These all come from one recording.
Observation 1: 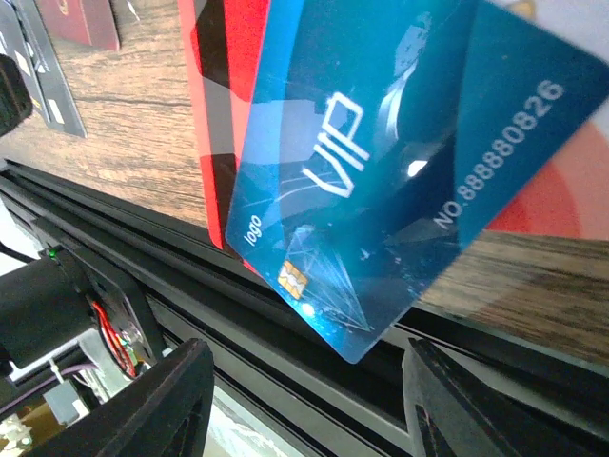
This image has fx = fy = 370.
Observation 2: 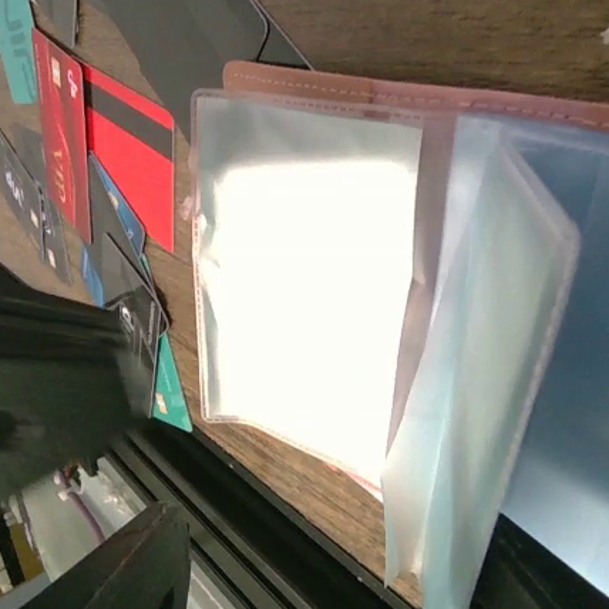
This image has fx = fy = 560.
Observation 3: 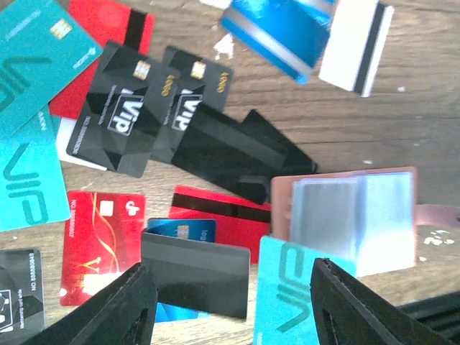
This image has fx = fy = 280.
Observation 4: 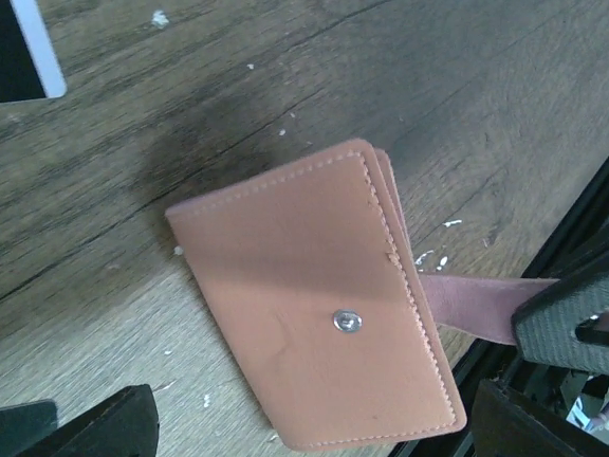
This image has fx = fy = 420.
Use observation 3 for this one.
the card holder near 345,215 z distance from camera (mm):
251
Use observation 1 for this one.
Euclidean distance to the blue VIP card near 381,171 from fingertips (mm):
54
